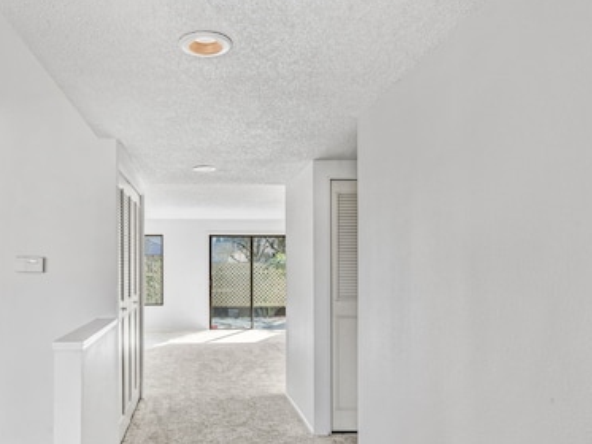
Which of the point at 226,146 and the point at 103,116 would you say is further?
the point at 226,146

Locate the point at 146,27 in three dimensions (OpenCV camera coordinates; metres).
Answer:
(-0.53, -0.68, 1.86)

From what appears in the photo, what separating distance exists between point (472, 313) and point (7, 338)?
2845 mm

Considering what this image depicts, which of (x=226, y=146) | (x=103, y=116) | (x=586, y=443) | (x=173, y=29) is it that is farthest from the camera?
(x=226, y=146)

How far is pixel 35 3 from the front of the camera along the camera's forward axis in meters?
1.66

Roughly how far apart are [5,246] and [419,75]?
266 centimetres

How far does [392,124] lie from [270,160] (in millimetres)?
1765

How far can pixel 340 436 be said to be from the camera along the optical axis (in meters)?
3.92

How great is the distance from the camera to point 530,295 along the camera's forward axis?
4.96 ft

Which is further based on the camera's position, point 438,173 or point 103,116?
point 103,116

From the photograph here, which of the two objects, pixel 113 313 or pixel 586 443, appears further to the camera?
pixel 113 313

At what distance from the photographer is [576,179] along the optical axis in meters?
1.37

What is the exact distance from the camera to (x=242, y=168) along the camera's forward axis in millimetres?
4496

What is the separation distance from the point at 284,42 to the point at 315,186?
2203 millimetres

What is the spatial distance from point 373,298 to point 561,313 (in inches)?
52.7

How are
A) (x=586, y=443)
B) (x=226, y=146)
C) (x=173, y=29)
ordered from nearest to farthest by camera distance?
(x=586, y=443) → (x=173, y=29) → (x=226, y=146)

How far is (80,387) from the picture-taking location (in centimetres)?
210

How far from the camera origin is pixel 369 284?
2773mm

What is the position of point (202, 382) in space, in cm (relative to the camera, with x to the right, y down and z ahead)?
(-101, 174, 552)

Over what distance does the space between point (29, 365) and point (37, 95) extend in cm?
176

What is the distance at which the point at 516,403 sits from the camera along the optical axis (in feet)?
5.07

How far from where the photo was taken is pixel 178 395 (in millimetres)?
4945

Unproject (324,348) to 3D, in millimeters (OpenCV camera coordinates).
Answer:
(206, 967, 4052)
